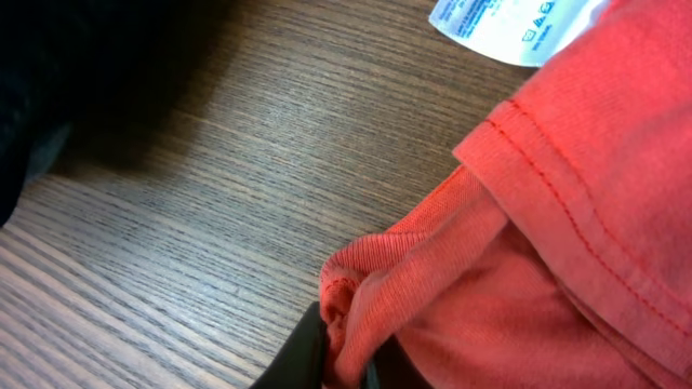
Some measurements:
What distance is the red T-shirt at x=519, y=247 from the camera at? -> It's 8.8 centimetres away.
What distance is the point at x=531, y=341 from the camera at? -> It's 9.0 centimetres away.
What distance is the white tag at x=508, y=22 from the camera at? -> It's 9.3 centimetres away.
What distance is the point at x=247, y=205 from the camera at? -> It's 11.3 centimetres away.
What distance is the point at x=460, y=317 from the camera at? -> It's 9.2 centimetres away.
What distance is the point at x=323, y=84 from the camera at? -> It's 10.6 centimetres away.
